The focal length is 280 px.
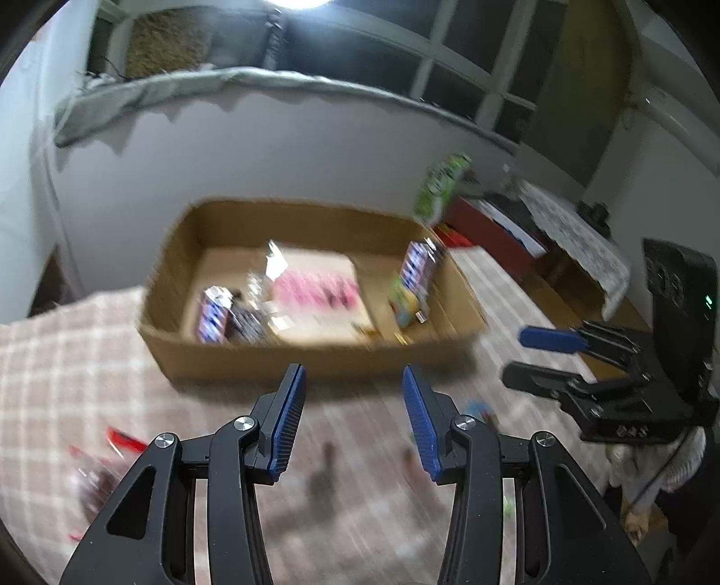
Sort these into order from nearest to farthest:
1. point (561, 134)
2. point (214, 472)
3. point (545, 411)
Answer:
point (214, 472) < point (545, 411) < point (561, 134)

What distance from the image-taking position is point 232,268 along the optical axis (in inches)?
10.30

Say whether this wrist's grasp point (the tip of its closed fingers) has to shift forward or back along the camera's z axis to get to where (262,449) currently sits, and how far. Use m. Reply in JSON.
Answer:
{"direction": "back", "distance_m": 0.062}

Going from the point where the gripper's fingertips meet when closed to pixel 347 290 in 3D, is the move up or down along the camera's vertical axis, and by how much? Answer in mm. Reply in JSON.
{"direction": "up", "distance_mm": 43}

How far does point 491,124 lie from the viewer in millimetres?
1634

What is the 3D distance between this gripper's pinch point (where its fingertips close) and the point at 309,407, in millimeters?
83

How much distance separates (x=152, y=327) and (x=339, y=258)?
0.580 feet

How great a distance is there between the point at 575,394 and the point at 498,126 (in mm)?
2303

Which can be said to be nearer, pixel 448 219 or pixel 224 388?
pixel 224 388

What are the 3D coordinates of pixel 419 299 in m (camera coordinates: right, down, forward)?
(0.062, 0.000, 0.262)

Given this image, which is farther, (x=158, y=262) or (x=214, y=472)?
(x=158, y=262)

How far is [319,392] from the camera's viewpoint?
0.203m

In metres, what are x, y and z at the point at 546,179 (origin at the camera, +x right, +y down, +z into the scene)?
(1.002, -0.627, 1.089)

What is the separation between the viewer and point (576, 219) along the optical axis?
0.841 meters

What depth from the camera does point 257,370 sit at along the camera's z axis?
0.170m

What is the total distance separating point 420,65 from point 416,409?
1.816m

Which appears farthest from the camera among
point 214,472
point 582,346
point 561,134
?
point 561,134

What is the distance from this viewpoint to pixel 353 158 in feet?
2.209

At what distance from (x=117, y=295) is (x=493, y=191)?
131.4 cm

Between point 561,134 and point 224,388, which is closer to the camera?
point 224,388

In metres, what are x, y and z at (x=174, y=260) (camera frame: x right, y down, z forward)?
(-0.152, -0.033, 0.197)

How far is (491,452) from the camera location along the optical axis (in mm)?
61

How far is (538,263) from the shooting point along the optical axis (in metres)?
0.719

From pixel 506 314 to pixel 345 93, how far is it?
23.26 inches

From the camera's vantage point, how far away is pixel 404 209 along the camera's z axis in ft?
2.992

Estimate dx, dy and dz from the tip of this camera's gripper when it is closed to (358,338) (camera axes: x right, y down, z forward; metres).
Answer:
(0.003, -0.006, 0.069)

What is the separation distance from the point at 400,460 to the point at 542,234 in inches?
47.50
